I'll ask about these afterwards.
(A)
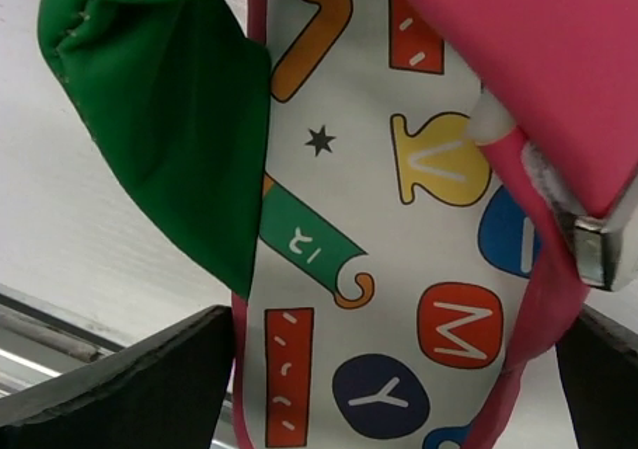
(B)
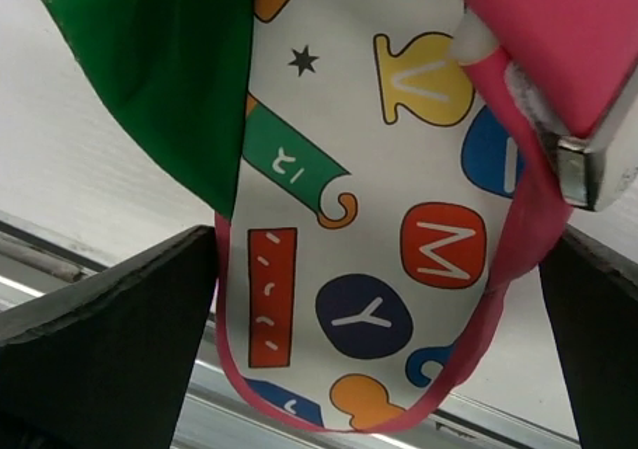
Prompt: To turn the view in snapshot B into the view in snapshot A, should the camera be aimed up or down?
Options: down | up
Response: up

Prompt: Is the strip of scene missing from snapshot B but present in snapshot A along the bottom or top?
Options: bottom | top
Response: top

